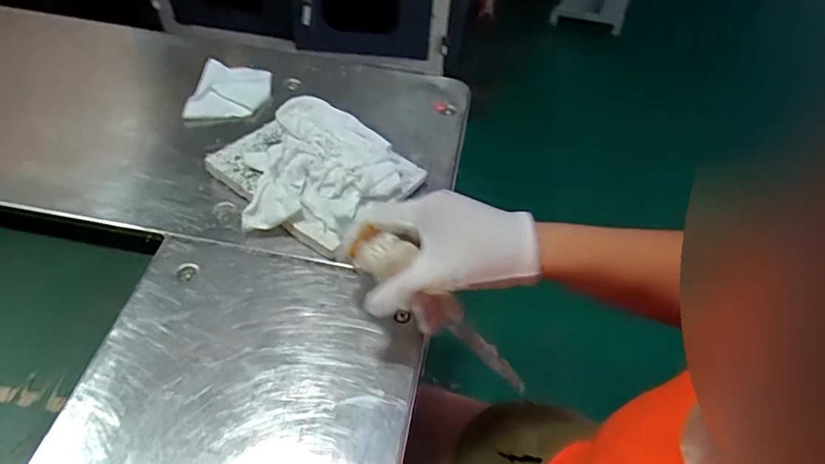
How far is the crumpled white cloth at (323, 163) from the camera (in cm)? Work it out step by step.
Edge pixels: (277, 122), (426, 171)
Actual span ≈ 14.4 cm
Apparent span = √((426 − 277)² + (171 − 122)²) = 157 px
Focal length ≈ 550 px
Distance from the camera = focal length × actual span ÷ apparent span = 550 × 14.4 ÷ 157 = 50.4 cm
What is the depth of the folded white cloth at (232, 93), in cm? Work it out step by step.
Edge pixels: (188, 97), (269, 97)
Actual span ≈ 8.8 cm
Apparent span = 269 − 188 = 81 px
Distance from the camera = focal length × actual span ÷ apparent span = 550 × 8.8 ÷ 81 = 59.8 cm
